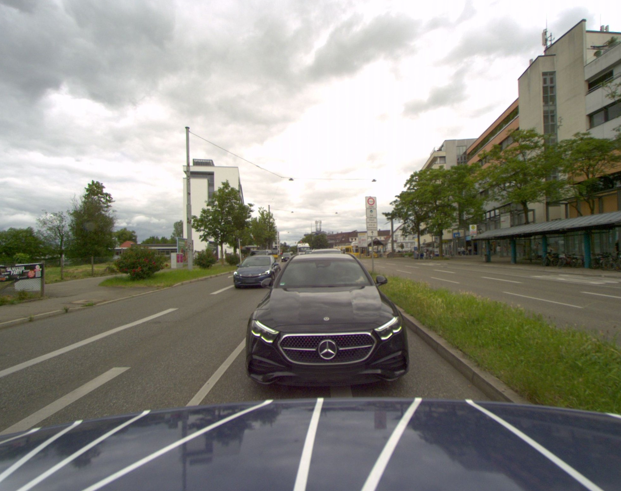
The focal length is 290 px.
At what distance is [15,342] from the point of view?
623 centimetres

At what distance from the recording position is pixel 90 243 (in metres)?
48.2

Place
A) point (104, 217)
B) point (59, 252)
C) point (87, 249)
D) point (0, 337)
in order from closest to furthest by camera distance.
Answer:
point (0, 337) → point (59, 252) → point (87, 249) → point (104, 217)

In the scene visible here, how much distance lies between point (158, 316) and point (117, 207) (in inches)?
2307

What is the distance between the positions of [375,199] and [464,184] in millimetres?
27424

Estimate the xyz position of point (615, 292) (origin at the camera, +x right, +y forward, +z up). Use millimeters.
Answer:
(12444, 11250, -1895)

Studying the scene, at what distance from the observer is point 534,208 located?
35.7 meters

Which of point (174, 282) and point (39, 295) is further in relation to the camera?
point (174, 282)

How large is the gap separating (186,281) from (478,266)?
24445mm

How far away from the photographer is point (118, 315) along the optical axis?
8555 millimetres

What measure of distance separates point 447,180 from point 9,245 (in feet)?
186

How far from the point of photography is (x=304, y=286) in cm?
556

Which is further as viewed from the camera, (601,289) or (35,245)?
(35,245)

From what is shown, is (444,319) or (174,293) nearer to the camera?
(444,319)

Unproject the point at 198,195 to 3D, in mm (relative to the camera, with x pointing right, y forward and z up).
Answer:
(-28411, 75449, 12781)

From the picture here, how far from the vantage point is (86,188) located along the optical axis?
52715mm

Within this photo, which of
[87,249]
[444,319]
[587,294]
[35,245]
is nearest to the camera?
[444,319]

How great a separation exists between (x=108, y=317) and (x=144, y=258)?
8.20 metres

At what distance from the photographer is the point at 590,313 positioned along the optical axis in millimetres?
7281

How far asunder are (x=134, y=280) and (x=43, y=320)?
26.0 feet

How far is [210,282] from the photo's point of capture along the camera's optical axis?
17.0m

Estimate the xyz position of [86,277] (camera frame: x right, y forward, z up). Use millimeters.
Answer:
(-14283, 19091, -2050)

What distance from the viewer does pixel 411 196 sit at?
1501 inches
